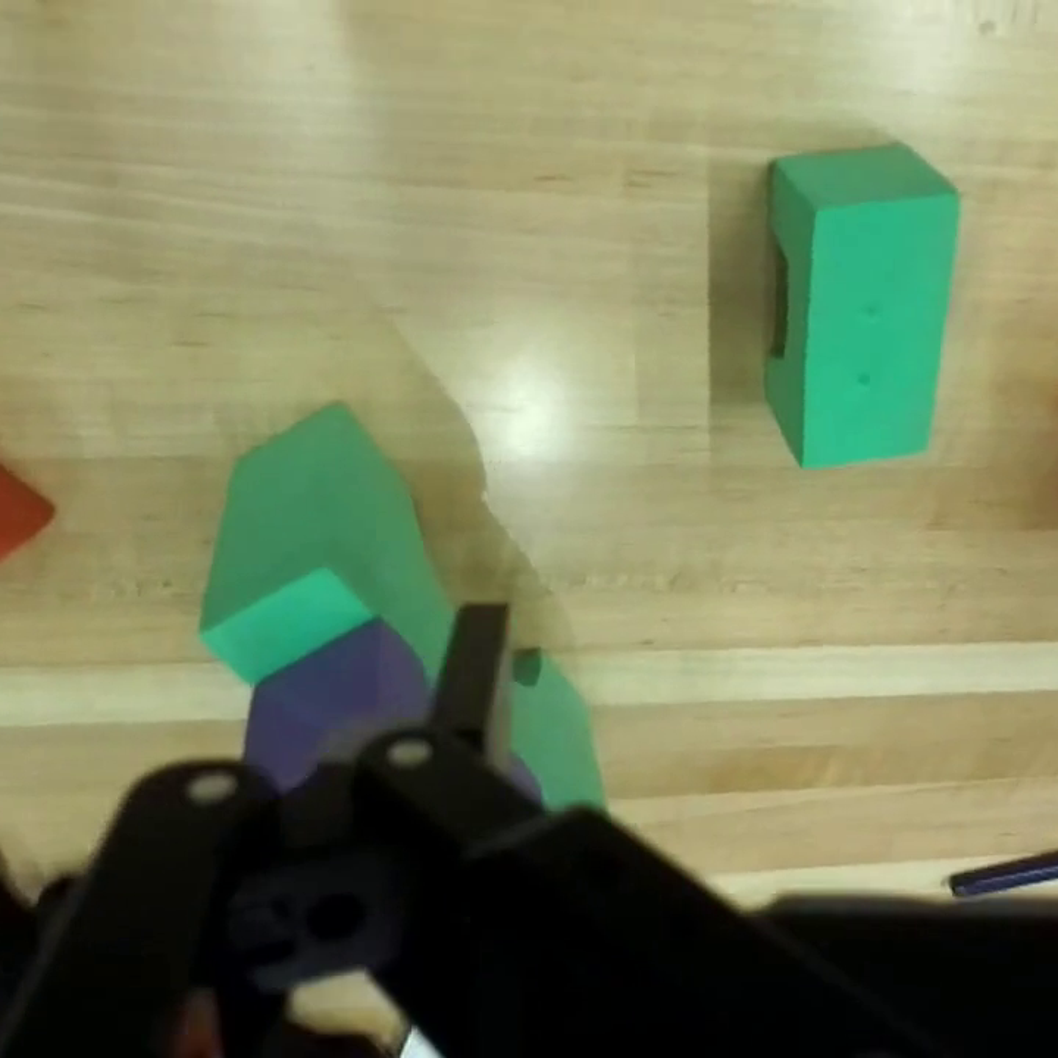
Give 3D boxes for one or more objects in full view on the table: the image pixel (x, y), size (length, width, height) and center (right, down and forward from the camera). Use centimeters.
green block: [866, 238], [7.3, 4.0, 4.1], [8.3, -6.1, 28.2] cm

